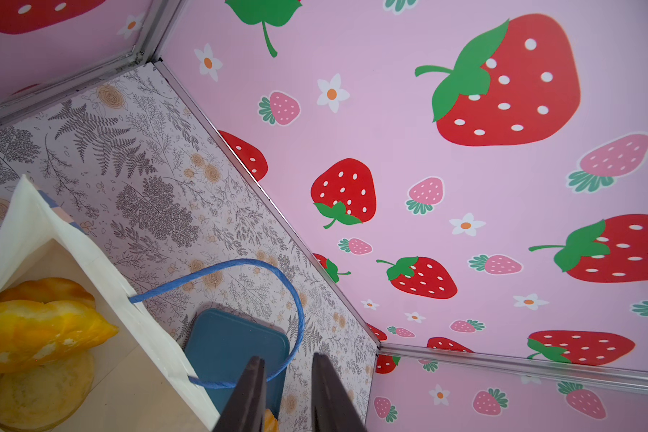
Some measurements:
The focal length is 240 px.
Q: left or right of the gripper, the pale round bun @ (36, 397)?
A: Left
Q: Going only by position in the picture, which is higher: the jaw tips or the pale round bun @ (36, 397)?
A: The jaw tips
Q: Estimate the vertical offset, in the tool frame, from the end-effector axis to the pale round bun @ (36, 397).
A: Down by 18.9 cm
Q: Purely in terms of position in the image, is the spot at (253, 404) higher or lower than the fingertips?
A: Lower
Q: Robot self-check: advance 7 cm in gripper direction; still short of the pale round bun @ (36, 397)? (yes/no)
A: Yes
